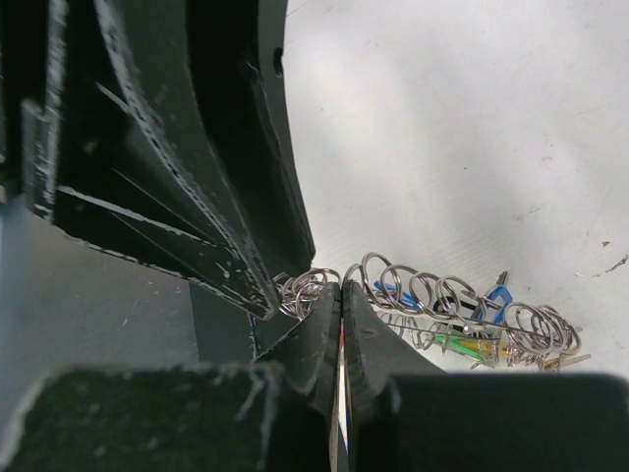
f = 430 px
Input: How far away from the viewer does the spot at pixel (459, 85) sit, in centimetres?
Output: Depth: 37.1 centimeters.
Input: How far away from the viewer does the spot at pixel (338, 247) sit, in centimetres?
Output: Depth: 38.0 centimeters.
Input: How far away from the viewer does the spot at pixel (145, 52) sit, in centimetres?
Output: Depth: 9.7 centimeters.
